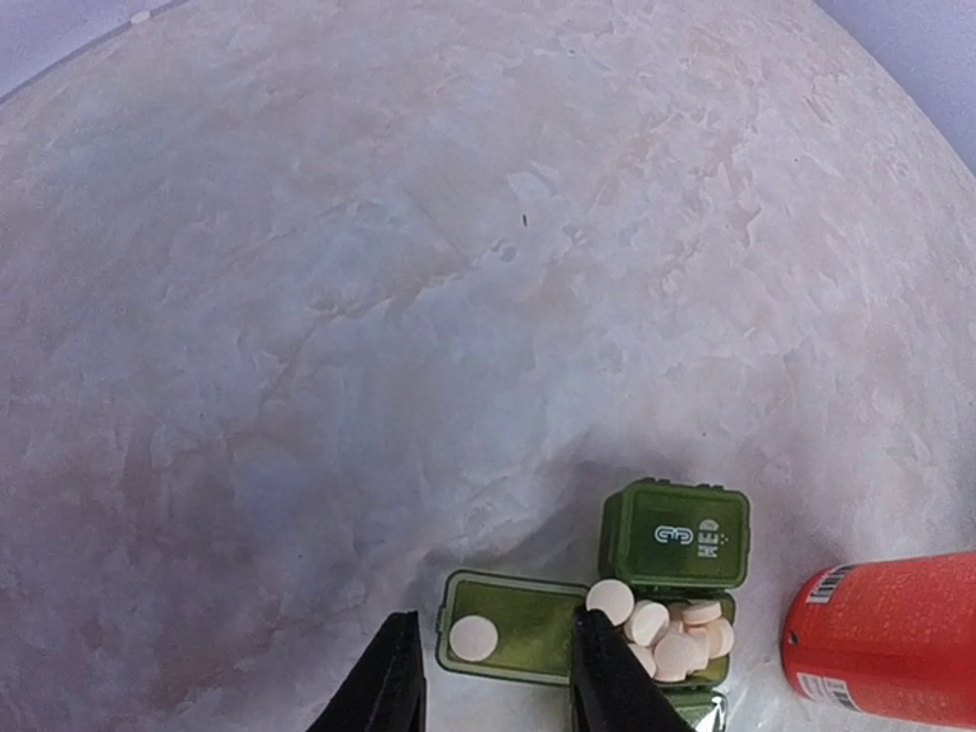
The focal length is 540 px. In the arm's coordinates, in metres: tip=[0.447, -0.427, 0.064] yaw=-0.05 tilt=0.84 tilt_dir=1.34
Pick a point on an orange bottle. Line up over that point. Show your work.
Orange bottle: pixel (879, 636)
Going straight down, the gripper lands at: (468, 616)
Gap right in the picture ≈ 0.113 m
Gap up in the picture ≈ -0.020 m
Picture right, in the arm's axes = (cos(yaw), sin(yaw)) = (cos(-0.05), sin(-0.05)) = (0.999, -0.050)
Picture up, in the arm's axes = (-sin(yaw), cos(yaw)) = (0.050, 0.999)
Move = gap right · picture right + gap up · picture up = 0.113 · (0.999, -0.050) + (-0.020) · (0.050, 0.999) = (0.112, -0.026) m
New position = tip + move = (0.447, -0.427) + (0.112, -0.026) = (0.559, -0.453) m
Distance to move = √(0.112² + (-0.026)²) = 0.115 m
Lined up to begin with (within 0.02 m)? 0.115 ≥ 0.02, so no
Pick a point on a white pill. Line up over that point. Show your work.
White pill: pixel (473, 639)
Going straight down, the gripper lands at: (468, 616)
Gap right in the picture ≈ 0.001 m
Gap up in the picture ≈ -0.006 m
Picture right, in the arm's axes = (cos(yaw), sin(yaw)) = (cos(-0.05), sin(-0.05)) = (0.999, -0.050)
Picture up, in the arm's axes = (-sin(yaw), cos(yaw)) = (0.050, 0.999)
Move = gap right · picture right + gap up · picture up = 0.001 · (0.999, -0.050) + (-0.006) · (0.050, 0.999) = (0.001, -0.006) m
New position = tip + move = (0.447, -0.427) + (0.001, -0.006) = (0.448, -0.433) m
Distance to move = √(0.001² + (-0.006)²) = 0.006 m
Lined up to begin with (within 0.02 m)? 0.006 < 0.02, so yes
